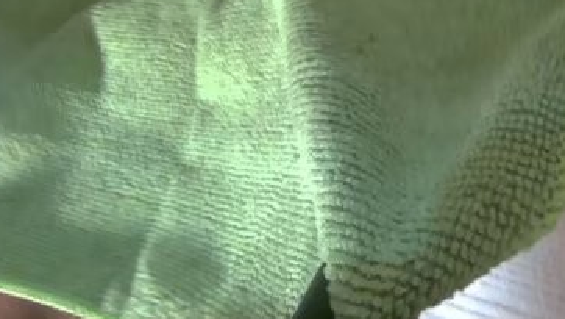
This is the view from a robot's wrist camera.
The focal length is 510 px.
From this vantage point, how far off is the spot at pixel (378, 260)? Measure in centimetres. 7.8 cm
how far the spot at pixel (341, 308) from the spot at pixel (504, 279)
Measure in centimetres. 18.7 cm
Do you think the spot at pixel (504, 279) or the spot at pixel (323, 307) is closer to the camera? the spot at pixel (323, 307)
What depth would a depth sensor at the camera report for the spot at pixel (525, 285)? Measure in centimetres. 22.5 cm
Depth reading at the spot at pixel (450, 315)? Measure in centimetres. 25.3 cm
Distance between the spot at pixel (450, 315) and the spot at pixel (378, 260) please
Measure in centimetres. 19.9 cm
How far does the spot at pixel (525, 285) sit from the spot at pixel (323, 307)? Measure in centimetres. 18.7 cm
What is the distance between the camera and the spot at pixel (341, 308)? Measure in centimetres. 7.3 cm
